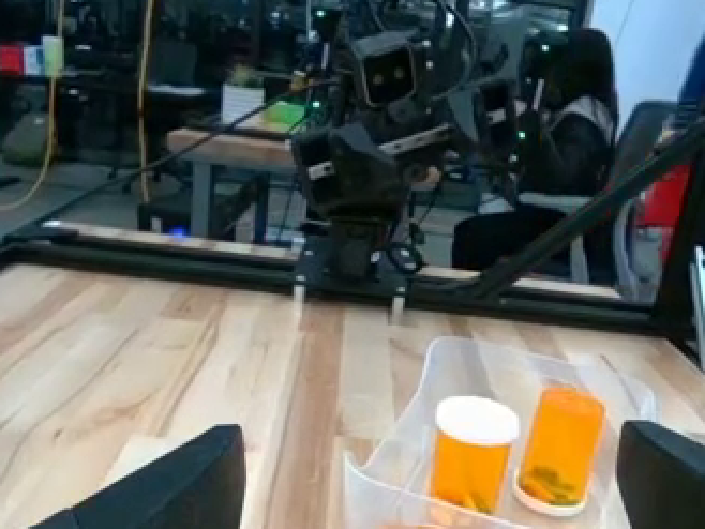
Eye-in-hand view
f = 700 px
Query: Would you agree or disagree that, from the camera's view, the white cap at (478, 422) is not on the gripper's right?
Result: disagree
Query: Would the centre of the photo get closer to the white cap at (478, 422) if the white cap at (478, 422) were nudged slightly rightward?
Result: no
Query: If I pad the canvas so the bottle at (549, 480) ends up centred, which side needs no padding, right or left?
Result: left
